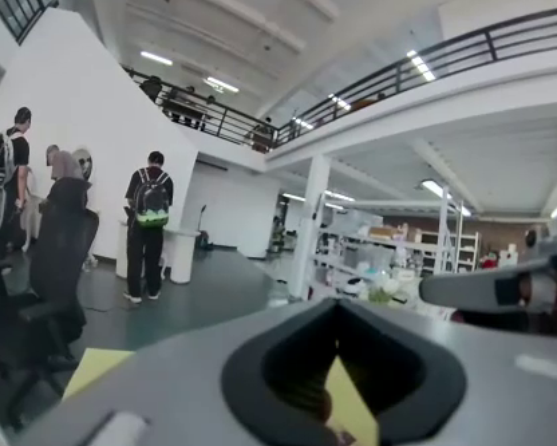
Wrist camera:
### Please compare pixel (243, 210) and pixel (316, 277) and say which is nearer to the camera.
pixel (316, 277)

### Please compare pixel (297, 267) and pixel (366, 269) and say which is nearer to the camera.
pixel (366, 269)

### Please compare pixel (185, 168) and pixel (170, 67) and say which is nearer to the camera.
pixel (185, 168)

